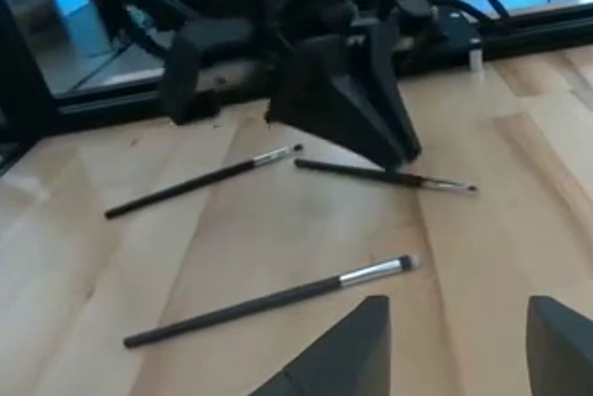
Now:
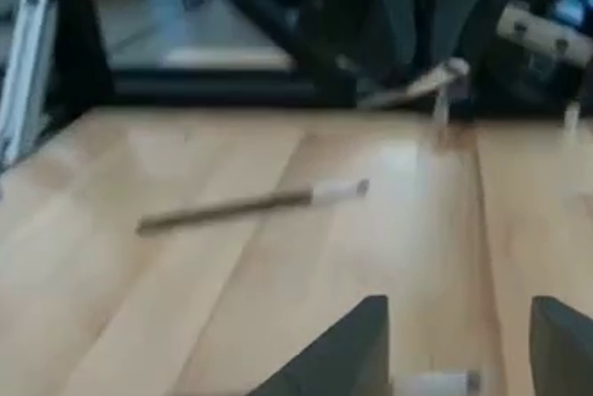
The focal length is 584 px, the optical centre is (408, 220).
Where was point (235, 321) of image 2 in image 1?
[203, 269]
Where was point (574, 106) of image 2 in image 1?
[476, 51]
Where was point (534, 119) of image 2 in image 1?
[445, 70]
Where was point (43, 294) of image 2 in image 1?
[31, 285]
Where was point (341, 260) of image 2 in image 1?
[287, 208]
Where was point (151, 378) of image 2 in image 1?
[138, 323]
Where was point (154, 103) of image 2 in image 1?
[99, 121]
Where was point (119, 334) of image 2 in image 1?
[103, 298]
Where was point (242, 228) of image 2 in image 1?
[197, 202]
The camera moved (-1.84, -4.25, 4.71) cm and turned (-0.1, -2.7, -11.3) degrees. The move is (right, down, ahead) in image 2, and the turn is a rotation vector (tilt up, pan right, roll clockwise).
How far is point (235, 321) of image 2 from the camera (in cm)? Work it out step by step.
Match in image 1: (203, 269)
Lens distortion: small
Without the rotation = (203, 269) rotated by (0.1, 2.7, 11.3) degrees = (228, 229)
Parallax in y = 229 - 321 = -92 px
Pixels from centre = 229 - 220 = 9 px
Depth = (focal length * move down - pixels from centre * move ahead) / parallax = (584 * (-4.25) - 9 * 4.71) / (-92) = (-2482 - 42.39) / (-92) = -2524.39 / (-92) = 27.4 cm
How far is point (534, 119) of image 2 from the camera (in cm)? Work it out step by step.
Match in image 1: (445, 70)
Lens distortion: small
Without the rotation = (445, 70) rotated by (0.1, 2.7, 11.3) degrees = (502, 81)
Parallax in y = 81 - 119 = -38 px
Pixels from centre = 81 - 220 = -139 px
Depth = (focal length * move down - pixels from centre * move ahead) / parallax = (584 * (-4.25) - (-139) * 4.71) / (-38) = (-2482 - (-654.69)) / (-38) = -1827.31 / (-38) = 48.1 cm
